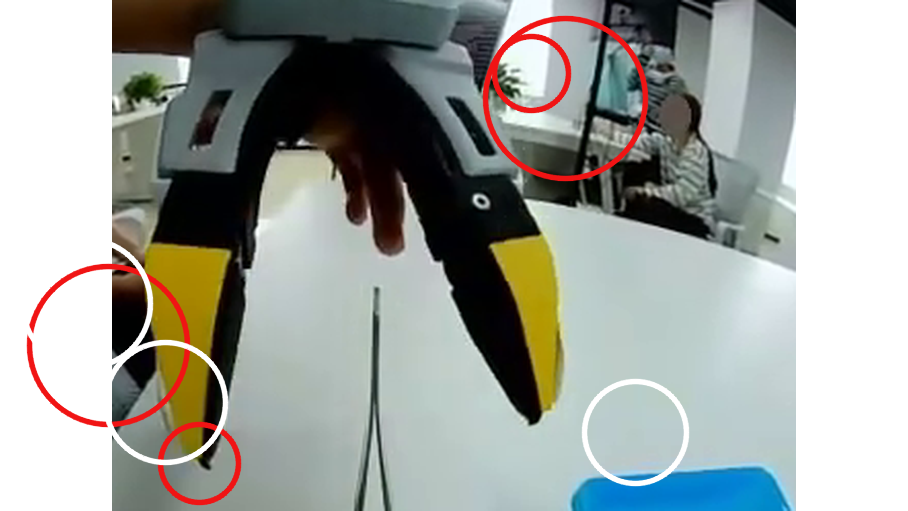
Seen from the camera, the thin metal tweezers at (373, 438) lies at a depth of 21 cm.
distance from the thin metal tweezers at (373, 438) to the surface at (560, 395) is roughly 13 cm
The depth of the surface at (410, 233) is 48 cm.
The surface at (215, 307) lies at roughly 8 cm from the camera.
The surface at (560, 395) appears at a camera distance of 27 cm.
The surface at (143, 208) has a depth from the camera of 267 cm.
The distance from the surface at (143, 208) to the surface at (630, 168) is 325 cm.
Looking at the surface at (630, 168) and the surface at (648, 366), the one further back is the surface at (630, 168).
